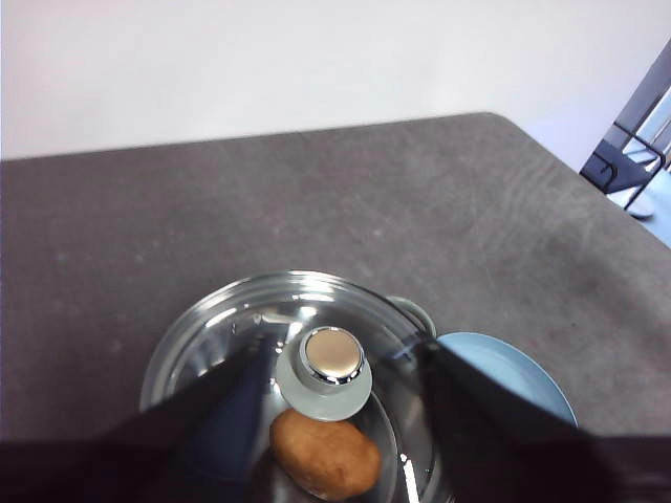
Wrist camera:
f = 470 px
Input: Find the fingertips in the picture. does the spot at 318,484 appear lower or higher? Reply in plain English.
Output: The spot at 318,484 is lower in the picture.
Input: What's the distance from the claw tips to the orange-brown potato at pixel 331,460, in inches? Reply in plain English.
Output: Straight-line range from the fingertips to the orange-brown potato at pixel 331,460: 11 inches.
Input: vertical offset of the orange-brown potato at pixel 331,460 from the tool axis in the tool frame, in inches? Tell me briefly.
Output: It's 8 inches down in the gripper's frame.
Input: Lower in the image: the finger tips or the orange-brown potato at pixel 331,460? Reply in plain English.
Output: The orange-brown potato at pixel 331,460 is lower in the image.
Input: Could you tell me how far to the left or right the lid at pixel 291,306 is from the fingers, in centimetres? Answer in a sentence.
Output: To line the gripper up with the lid at pixel 291,306, it needs to move 5 centimetres to the left.
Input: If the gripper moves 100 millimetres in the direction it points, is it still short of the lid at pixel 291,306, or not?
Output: yes
